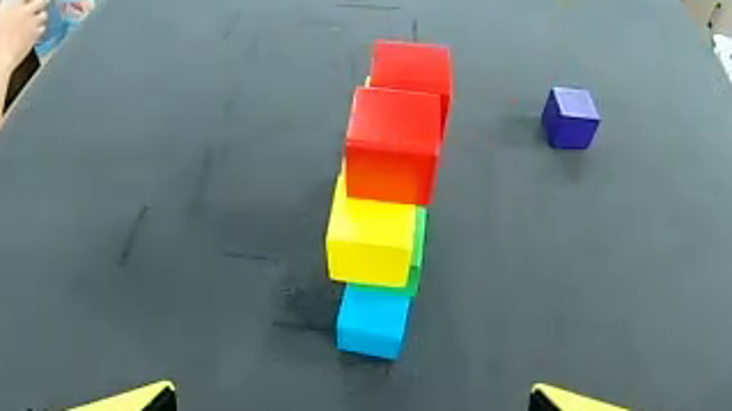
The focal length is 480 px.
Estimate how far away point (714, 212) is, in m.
0.281
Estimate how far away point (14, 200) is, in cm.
29.1
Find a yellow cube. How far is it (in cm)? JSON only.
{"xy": [370, 233], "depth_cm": 17.0}
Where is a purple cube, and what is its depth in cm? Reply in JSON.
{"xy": [570, 113], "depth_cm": 29.0}
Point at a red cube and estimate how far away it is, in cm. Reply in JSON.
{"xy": [391, 148], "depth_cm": 15.6}
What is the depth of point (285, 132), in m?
0.322
